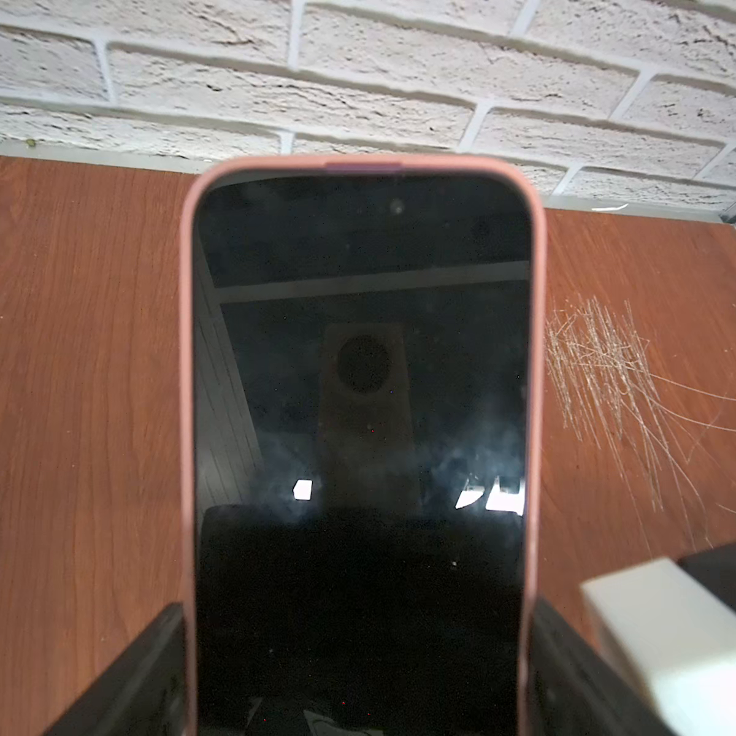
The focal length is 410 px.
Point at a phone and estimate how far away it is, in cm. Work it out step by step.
Location: (360, 279)
Opposite edges: (184, 445), (538, 445)
Apparent span = 538 - 184 = 354 px
Real span ≈ 7.6 cm
Depth = focal length * real span / apparent span = 410 * 7.6 / 354 = 8.8 cm
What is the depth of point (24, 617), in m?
0.204
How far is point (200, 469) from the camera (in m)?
0.087
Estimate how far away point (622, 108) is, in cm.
38.8
